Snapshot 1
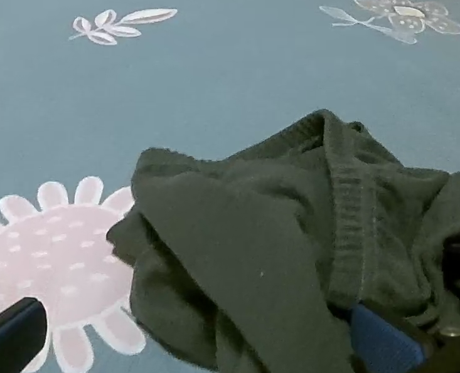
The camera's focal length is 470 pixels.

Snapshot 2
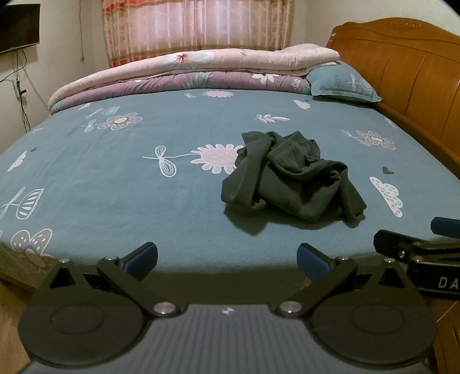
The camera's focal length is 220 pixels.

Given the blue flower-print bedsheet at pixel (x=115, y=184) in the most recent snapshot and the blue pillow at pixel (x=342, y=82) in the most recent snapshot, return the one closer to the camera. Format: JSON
{"result": "blue flower-print bedsheet"}
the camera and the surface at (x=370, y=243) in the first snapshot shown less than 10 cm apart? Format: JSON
{"result": false}
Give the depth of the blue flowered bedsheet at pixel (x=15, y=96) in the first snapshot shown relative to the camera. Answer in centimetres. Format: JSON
{"result_cm": 35.2}
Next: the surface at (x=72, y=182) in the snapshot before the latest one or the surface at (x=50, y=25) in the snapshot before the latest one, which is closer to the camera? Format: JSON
{"result": "surface at (x=72, y=182) in the snapshot before the latest one"}
